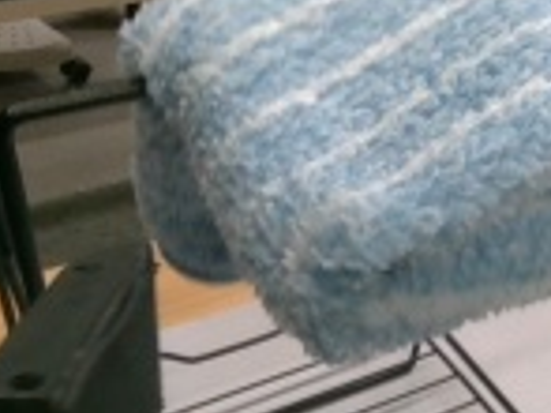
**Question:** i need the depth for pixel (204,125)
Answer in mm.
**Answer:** Close to 150 mm.

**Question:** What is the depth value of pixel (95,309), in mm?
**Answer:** About 86 mm.

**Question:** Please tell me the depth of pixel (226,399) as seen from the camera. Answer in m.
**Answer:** Its depth is about 0.419 m.

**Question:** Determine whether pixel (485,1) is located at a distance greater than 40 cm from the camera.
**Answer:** No

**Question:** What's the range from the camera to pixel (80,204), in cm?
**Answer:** Depth: 153.0 cm.

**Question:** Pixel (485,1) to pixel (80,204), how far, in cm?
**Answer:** Estimated: 143.5 cm.

